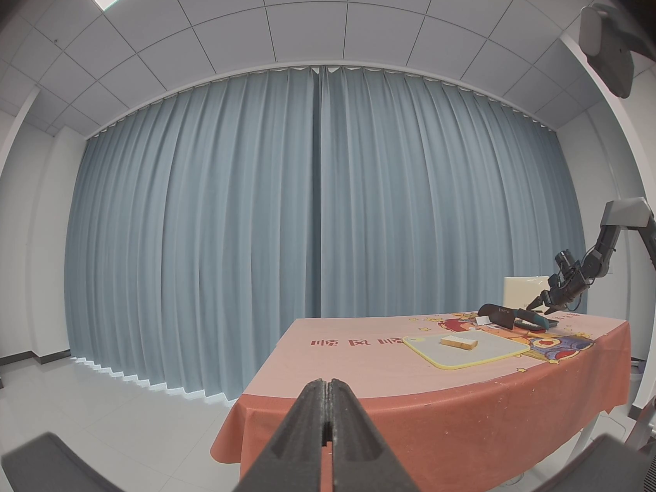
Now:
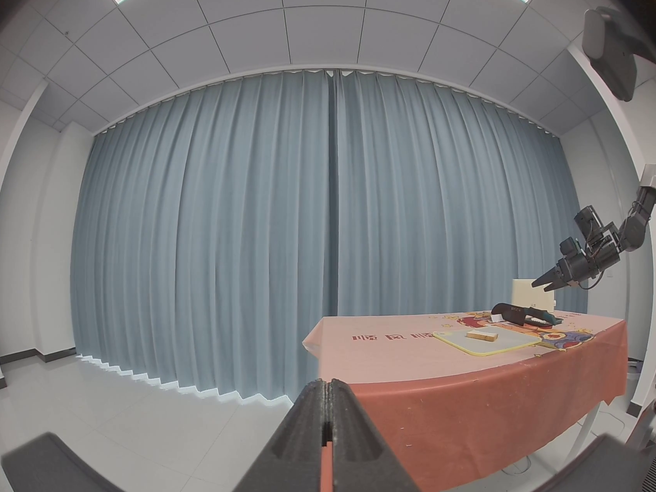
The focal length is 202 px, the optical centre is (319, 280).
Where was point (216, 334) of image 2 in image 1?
[201, 335]
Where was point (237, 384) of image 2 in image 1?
[223, 386]
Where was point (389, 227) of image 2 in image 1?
[375, 225]
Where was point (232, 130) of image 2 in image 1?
[217, 130]
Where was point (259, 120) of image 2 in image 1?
[243, 119]
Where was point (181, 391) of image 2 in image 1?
[169, 392]
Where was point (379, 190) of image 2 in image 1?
[364, 187]
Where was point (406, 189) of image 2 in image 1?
[393, 184]
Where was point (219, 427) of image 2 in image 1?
[203, 429]
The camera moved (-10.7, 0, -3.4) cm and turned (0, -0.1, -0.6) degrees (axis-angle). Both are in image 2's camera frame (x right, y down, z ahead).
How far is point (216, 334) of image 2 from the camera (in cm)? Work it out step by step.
Same point in image 1: (201, 335)
Lens distortion: too large to triangulate
Depth by eye ≈ 133.2 cm
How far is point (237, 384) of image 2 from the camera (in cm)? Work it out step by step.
Same point in image 1: (223, 386)
Lens distortion: too large to triangulate
Depth by eye ≈ 136.5 cm
